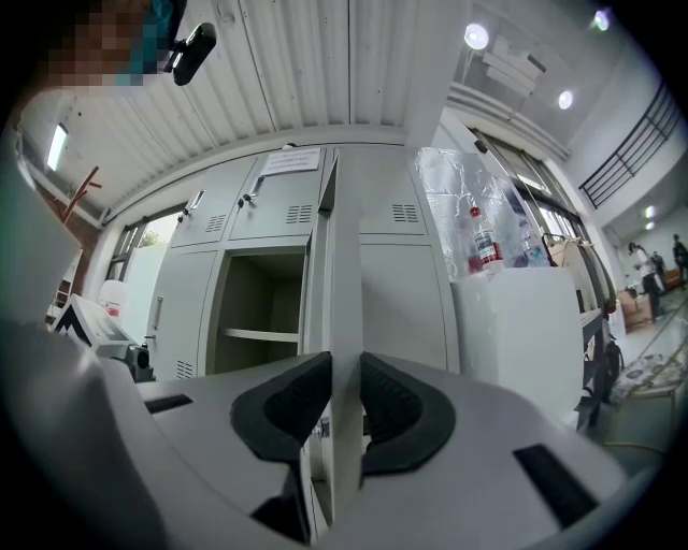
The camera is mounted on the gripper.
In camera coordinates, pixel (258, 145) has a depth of 116.0 cm.
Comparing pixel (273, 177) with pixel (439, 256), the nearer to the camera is pixel (439, 256).
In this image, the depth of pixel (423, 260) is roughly 36.5 cm.
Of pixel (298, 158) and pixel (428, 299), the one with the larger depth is pixel (298, 158).
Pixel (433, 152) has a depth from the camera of 59.4 cm.
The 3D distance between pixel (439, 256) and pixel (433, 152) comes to 59.3 cm.
